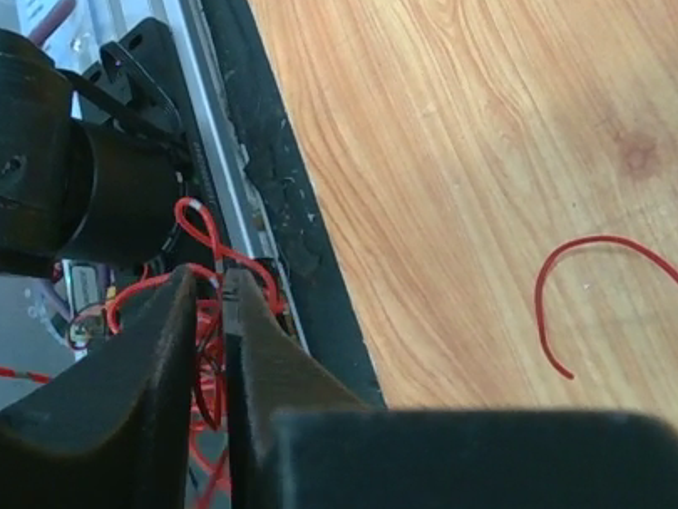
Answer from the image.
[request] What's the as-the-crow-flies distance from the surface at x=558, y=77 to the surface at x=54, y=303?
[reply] ~28.7 centimeters
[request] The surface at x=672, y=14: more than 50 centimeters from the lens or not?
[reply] no
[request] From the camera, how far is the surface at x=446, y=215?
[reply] ~27.4 centimeters
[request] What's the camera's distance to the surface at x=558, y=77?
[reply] ~25.6 centimeters
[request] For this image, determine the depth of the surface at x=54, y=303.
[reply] ~39.3 centimeters
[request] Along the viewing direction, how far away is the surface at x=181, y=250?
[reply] ~32.7 centimeters
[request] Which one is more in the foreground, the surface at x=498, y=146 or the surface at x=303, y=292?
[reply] the surface at x=498, y=146
